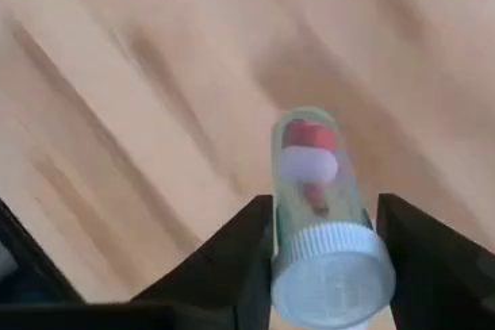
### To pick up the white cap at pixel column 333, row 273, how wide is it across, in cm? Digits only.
2.4

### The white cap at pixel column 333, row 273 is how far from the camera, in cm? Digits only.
8.3

